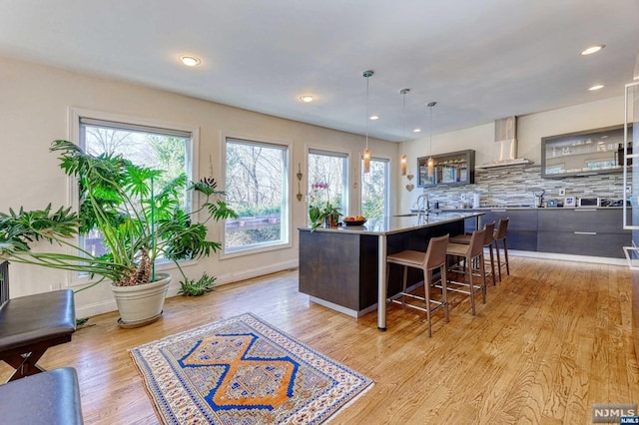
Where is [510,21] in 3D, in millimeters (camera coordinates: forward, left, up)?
(2250, -1545, 1545)

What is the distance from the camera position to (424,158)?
6551 millimetres

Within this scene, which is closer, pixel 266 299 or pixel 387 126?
pixel 266 299

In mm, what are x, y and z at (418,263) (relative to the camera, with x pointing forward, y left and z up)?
(2512, -896, -464)

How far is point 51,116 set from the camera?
2809 millimetres

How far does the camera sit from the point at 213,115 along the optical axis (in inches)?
156

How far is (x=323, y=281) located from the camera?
121 inches

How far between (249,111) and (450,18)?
9.99 feet

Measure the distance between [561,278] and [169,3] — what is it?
541 centimetres

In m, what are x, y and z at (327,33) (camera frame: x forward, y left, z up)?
(2.37, -0.07, 1.52)

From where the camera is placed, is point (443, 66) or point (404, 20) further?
point (443, 66)

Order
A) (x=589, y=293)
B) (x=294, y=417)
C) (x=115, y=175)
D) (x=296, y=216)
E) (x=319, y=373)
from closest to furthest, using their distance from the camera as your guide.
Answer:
(x=294, y=417)
(x=319, y=373)
(x=115, y=175)
(x=589, y=293)
(x=296, y=216)

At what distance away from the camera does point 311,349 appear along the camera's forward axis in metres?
2.23

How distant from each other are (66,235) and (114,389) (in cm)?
158

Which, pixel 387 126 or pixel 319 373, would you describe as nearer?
pixel 319 373

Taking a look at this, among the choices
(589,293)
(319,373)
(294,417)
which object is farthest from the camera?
(589,293)

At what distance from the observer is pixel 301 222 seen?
506cm

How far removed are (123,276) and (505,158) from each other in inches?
249

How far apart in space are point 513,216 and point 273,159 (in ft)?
15.0

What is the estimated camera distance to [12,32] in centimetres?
225

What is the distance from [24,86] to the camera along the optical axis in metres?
2.69

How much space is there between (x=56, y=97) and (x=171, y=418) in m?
3.25

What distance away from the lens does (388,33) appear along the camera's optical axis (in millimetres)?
2389
